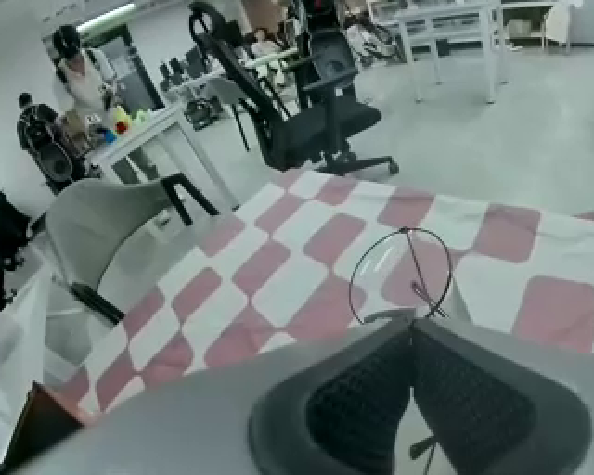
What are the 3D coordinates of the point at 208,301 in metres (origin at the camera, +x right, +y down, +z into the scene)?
(-0.123, 0.088, 0.409)

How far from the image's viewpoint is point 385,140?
6.042 feet

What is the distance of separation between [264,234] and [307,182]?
12.5 centimetres

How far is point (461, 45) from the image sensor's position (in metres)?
2.874

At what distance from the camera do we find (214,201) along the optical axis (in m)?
2.296

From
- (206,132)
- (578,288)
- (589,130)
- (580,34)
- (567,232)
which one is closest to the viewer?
(578,288)

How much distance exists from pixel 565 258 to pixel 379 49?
174.02 inches

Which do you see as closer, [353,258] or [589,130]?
[353,258]

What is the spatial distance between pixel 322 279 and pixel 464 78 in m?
2.828

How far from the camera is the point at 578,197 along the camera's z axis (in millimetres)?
779

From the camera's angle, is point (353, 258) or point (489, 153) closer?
point (353, 258)

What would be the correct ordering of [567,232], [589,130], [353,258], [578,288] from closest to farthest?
[578,288]
[567,232]
[353,258]
[589,130]

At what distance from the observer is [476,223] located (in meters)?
0.277

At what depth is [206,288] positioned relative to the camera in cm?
43.0

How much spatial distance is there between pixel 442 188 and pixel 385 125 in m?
1.015

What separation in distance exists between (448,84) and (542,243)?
2.705 metres

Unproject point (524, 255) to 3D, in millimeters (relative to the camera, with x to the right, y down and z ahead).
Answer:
(221, 27, 219)

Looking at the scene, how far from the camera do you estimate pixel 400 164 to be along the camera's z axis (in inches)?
60.99

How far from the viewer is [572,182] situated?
2.727 ft

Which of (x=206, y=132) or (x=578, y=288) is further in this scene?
(x=206, y=132)

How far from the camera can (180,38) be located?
5.109m

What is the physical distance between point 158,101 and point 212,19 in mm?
5605

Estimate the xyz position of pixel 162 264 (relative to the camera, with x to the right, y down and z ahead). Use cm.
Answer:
(-46.9, 10.0, 102.1)
